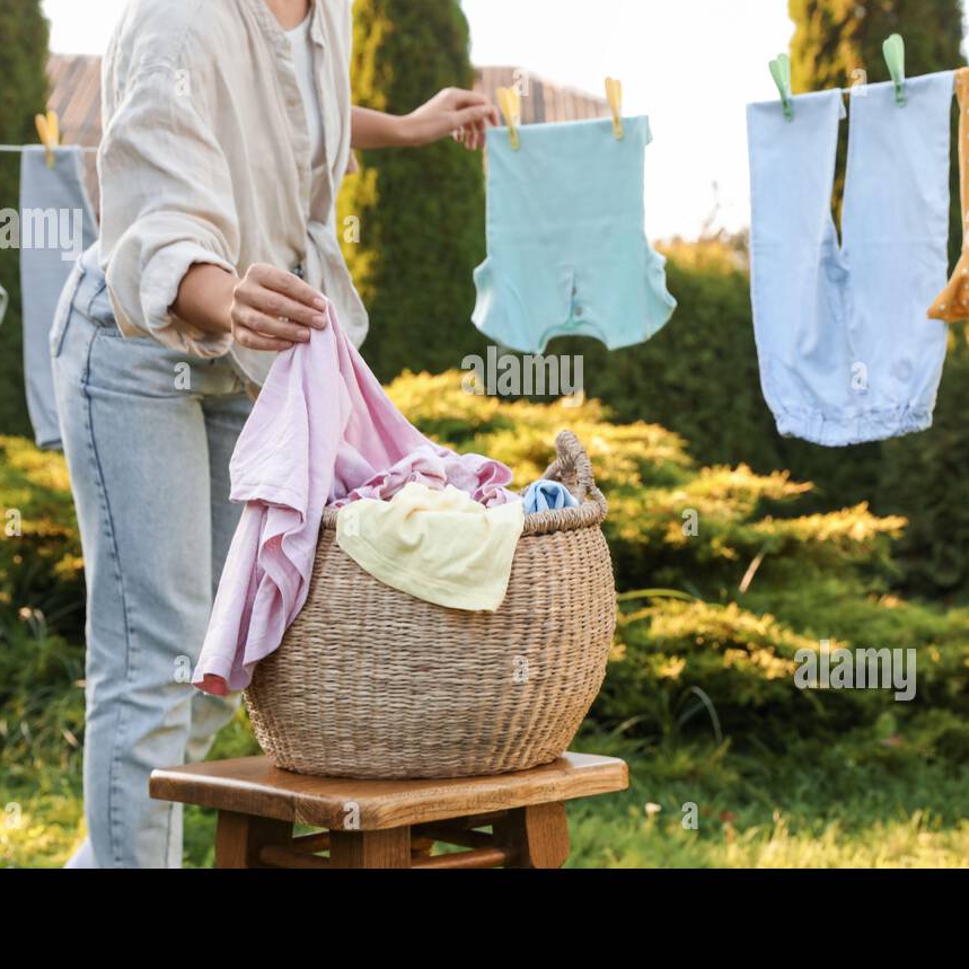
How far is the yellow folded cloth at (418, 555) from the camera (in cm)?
180.0
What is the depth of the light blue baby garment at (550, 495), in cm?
198.2
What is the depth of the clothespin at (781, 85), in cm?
356.2
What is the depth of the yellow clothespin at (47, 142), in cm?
452.0
